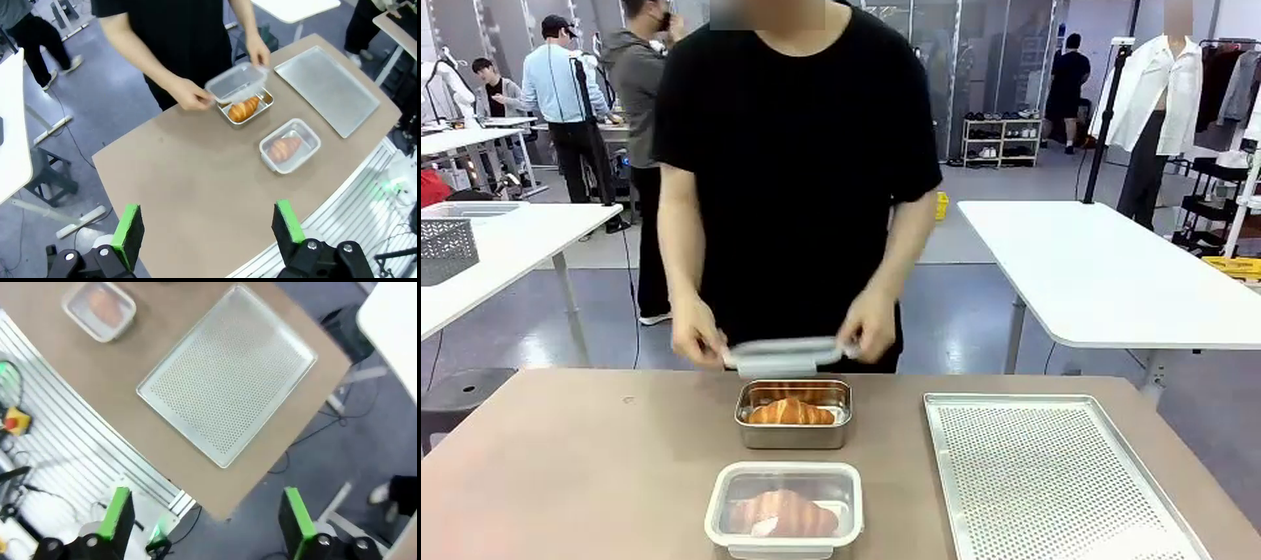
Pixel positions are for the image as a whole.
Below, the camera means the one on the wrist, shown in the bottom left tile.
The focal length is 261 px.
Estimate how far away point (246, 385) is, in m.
0.669
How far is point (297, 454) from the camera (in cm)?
159.3
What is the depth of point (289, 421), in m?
0.683
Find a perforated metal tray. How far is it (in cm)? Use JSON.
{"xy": [228, 372], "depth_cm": 66.5}
